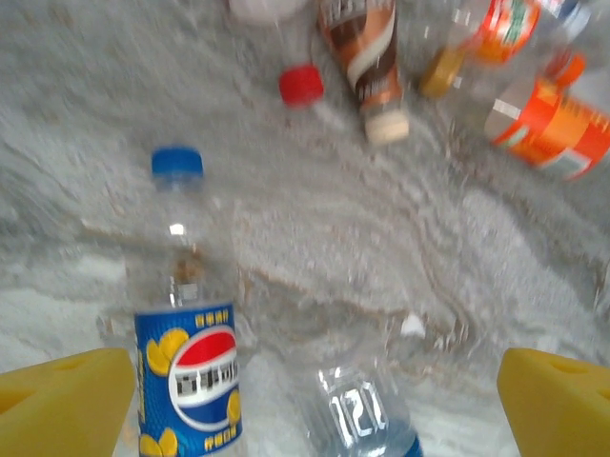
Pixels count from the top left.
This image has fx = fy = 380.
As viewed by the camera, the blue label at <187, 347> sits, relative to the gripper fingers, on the left.
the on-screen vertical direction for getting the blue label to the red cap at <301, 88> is up
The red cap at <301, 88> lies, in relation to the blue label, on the right side of it in the image.
